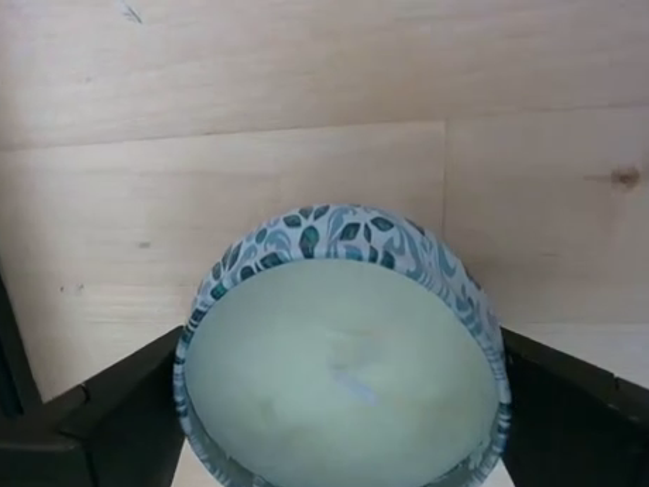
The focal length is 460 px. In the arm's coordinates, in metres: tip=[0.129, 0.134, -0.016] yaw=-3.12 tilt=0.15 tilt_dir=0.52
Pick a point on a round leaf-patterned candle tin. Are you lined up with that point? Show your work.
Round leaf-patterned candle tin: pixel (340, 359)
Where the gripper would land: (326, 338)
Offset right in the image ≈ 0.003 m
Offset up in the image ≈ 0.012 m (as if seen from straight overhead; perspective puts the point's pixel below the landing spot)
Image right, in the arm's axes = (cos(yaw), sin(yaw)) = (cos(-3.12), sin(-3.12)) = (-1.000, -0.022)
Image up, in the arm's axes = (-sin(yaw), cos(yaw)) = (0.022, -1.000)
Move = offset right · image right + offset up · image up = 0.003 · (-1.000, -0.022) + 0.012 · (0.022, -1.000) = (-0.003, -0.012) m
Target = tip + move = (0.129, 0.134) + (-0.003, -0.012) = (0.126, 0.122) m
Length of the move = √((-0.003)² + (-0.012)²) = 0.012 m
Lined up (within 0.02 m)? 0.012 < 0.02, so yes
